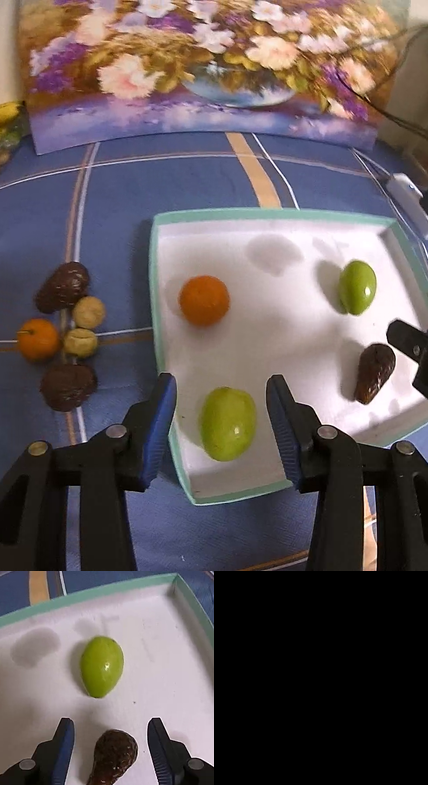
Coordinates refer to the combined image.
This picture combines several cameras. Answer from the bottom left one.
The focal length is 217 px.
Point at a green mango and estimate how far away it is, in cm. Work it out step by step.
Location: (102, 666)
Edge pixels: (96, 698), (105, 636)
Size in pixels = √((105 - 96)² + (698 - 636)²) = 63 px
Physical size ≈ 5.2 cm
Depth = focal length · physical size / size in pixels = 217 · 5.2 / 63 = 17.9 cm
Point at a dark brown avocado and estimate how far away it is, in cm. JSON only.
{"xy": [112, 756], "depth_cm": 14.5}
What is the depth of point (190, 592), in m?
0.203
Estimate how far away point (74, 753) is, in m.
0.175
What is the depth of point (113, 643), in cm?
18.1
